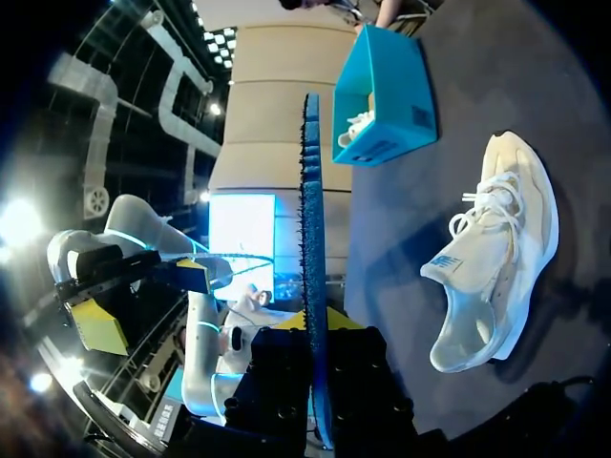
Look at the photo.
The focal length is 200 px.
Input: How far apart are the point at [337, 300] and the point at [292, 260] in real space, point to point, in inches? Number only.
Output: 27.8
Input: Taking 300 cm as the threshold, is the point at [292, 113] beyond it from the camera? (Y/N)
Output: N.
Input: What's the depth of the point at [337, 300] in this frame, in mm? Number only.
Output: 2259
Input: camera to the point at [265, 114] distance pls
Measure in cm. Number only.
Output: 195.6
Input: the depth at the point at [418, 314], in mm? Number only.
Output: 380
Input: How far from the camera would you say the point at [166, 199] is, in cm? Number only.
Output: 472.3
